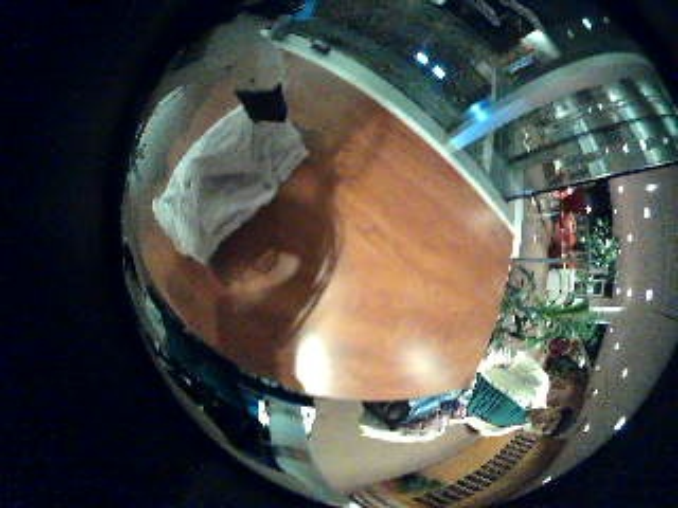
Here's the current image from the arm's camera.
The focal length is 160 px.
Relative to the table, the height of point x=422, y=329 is 0.0 cm.
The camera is 27.3 cm above the table.
